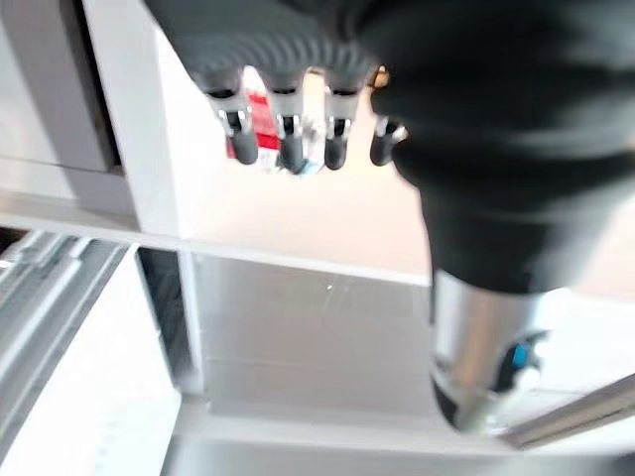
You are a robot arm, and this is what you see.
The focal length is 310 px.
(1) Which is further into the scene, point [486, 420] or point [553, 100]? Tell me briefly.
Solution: Point [486, 420], it's more distant.
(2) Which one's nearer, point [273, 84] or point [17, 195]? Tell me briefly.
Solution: point [273, 84]
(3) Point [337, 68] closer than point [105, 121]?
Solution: Yes.
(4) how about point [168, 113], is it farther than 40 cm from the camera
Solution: No.
